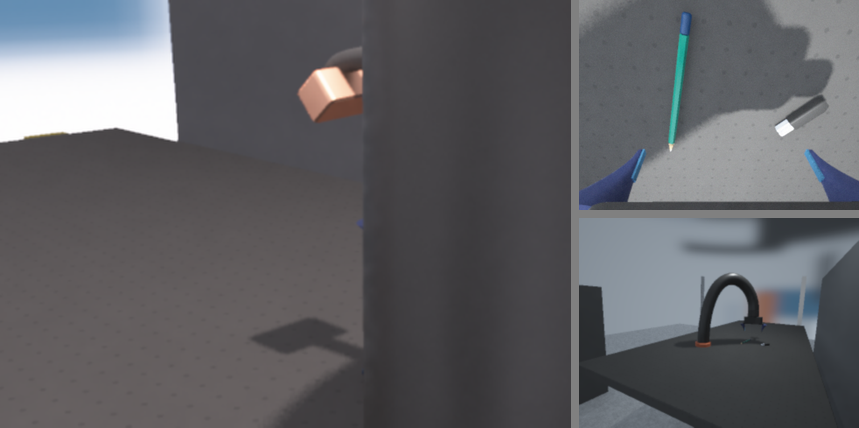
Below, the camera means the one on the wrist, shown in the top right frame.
Q1. How far does the plug sit to either side of the jaws?
A1. 8.3 centimeters right.

Q2. Tell me if the pencil is further right than the fingers. True or false?
A2. False.

Q3. Please tell me the depth of the plug as seen from the camera.
A3. Around 18.7 centimeters.

Q4. Would the hand remain short of the pencil following a 15 centimeters forward move along its axis? True or false?
A4. False.

